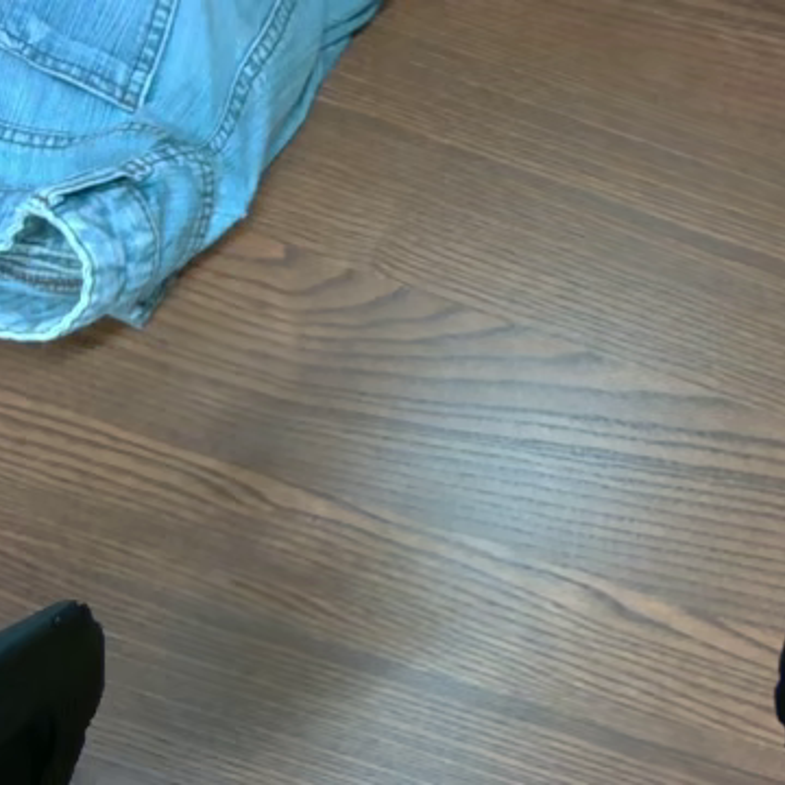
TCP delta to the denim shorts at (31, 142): left: 20.1 cm; up: 3.2 cm; forward: 28.8 cm
